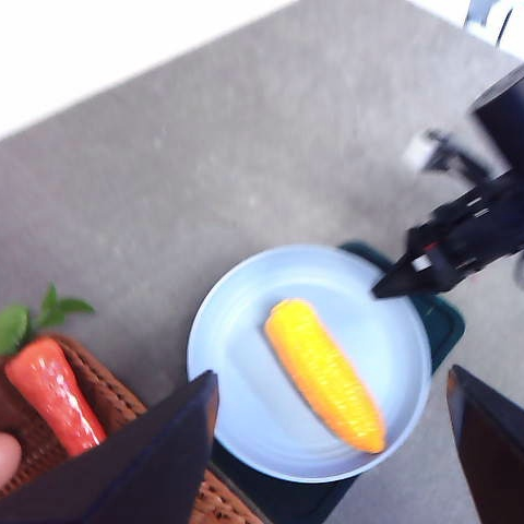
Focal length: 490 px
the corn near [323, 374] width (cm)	5.0
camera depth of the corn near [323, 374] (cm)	41.8
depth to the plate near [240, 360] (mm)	461
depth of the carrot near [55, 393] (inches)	14.4
